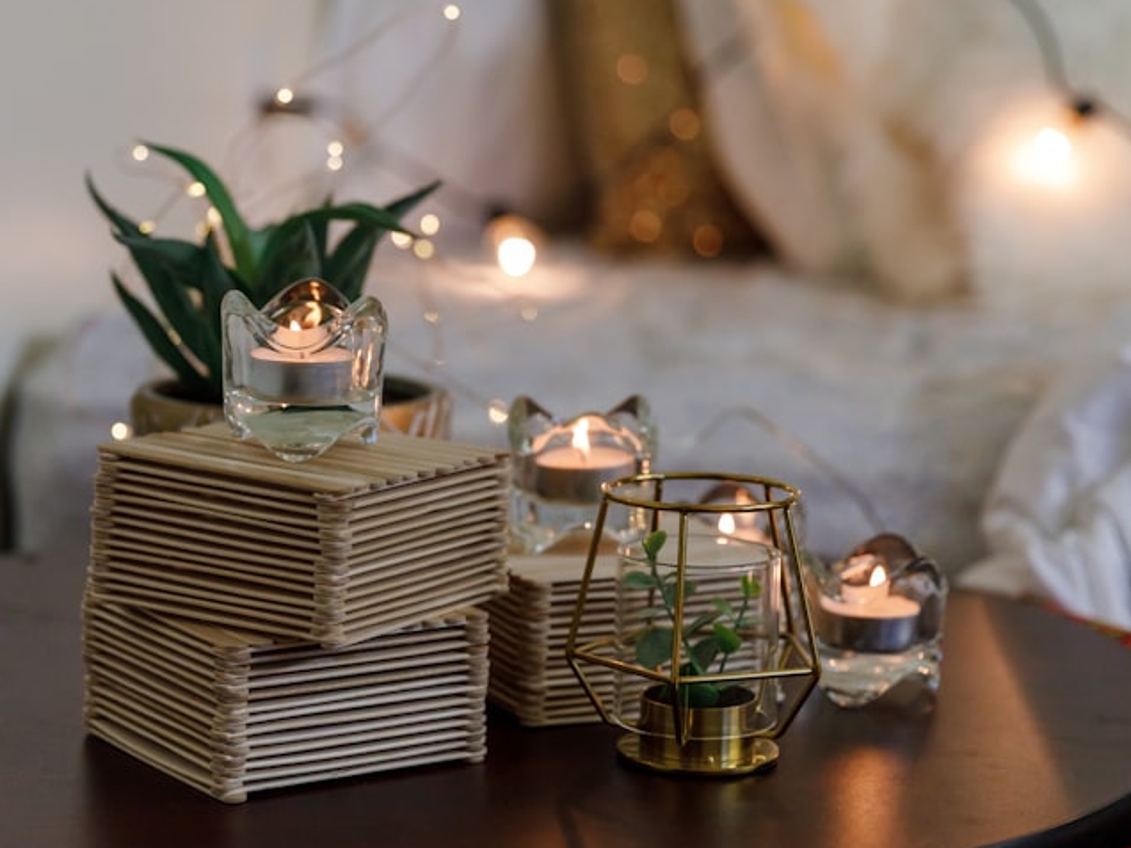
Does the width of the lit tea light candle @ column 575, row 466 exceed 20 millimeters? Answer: yes
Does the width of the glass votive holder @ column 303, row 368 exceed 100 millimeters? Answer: no
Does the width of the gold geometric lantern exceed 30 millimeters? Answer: yes
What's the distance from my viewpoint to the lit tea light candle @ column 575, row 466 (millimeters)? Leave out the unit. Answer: 1147
